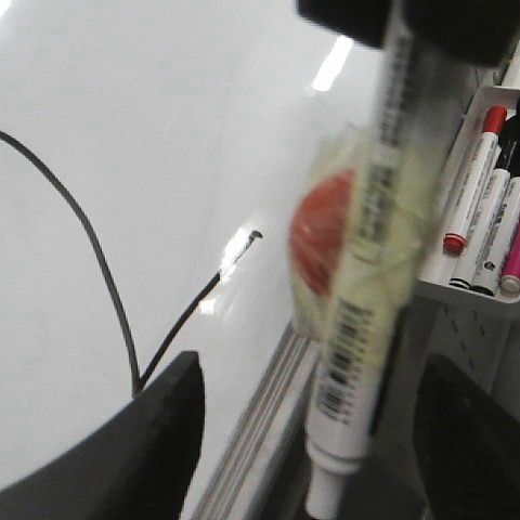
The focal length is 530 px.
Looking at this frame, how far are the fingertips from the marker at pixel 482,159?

14.0 in

